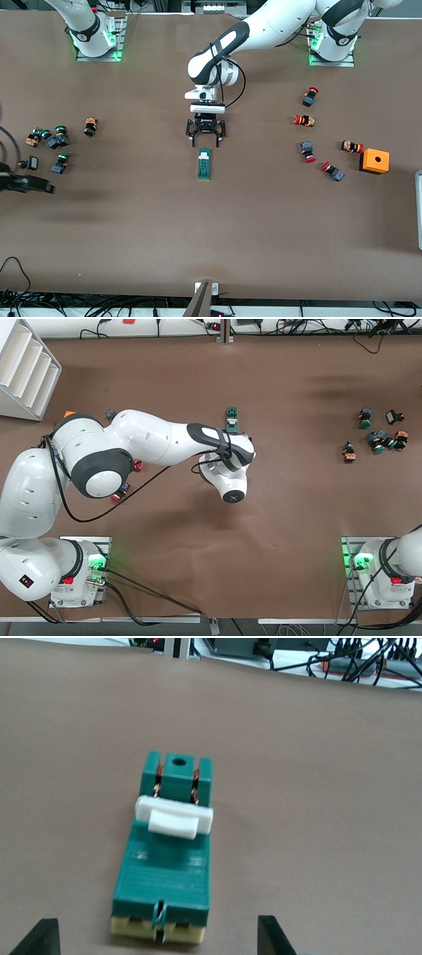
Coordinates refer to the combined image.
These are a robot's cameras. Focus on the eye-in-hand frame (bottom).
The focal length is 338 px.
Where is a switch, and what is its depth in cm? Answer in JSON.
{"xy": [165, 855], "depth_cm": 16.3}
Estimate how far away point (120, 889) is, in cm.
14.5
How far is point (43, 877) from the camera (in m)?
0.180
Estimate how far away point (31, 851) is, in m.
0.193
